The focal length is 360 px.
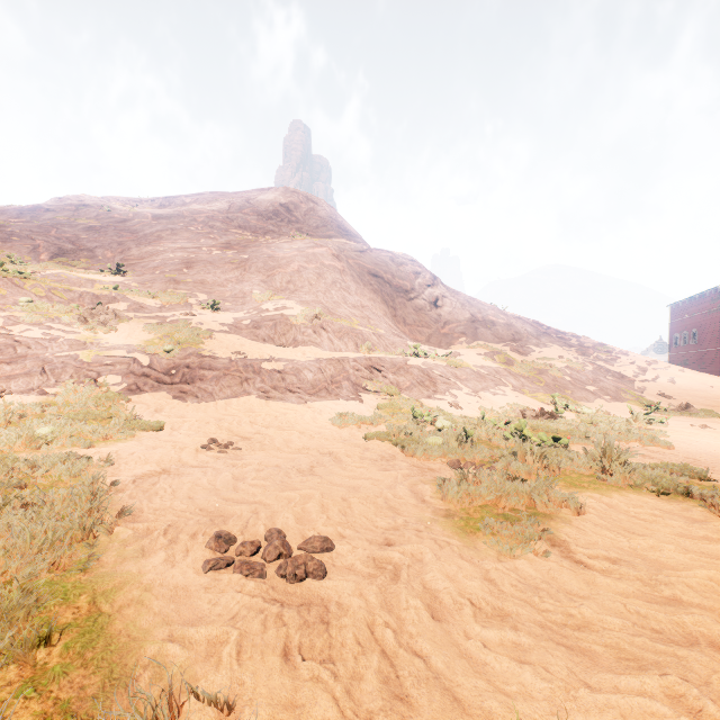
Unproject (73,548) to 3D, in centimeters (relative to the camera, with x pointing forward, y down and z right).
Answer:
(218, 114, -173)

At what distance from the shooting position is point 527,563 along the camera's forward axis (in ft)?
8.12

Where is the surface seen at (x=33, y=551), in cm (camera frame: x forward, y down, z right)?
(219, 117, -199)

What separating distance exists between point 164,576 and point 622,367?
2658 cm

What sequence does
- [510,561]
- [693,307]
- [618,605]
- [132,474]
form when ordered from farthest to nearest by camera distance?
[693,307] > [132,474] > [510,561] > [618,605]

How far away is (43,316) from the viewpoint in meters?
10.0

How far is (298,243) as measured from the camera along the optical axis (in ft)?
74.0

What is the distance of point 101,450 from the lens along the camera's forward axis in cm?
487

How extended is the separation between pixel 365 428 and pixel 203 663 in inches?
240

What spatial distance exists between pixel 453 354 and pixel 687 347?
132 feet

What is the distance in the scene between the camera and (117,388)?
26.2 ft

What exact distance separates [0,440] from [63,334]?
5900 millimetres

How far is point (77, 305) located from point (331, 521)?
12.0m

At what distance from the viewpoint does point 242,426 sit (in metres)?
6.71

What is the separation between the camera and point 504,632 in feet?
5.86

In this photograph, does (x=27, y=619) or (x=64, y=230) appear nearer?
(x=27, y=619)

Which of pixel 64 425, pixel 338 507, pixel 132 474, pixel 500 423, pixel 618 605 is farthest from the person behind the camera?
pixel 500 423

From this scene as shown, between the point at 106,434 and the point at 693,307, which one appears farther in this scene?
the point at 693,307

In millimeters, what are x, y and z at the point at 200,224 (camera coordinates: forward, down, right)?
(27375, -10308, -12105)

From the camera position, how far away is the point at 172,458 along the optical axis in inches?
184

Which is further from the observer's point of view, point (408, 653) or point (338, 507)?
point (338, 507)

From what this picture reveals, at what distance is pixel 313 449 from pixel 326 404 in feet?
11.9

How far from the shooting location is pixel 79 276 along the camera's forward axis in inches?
583
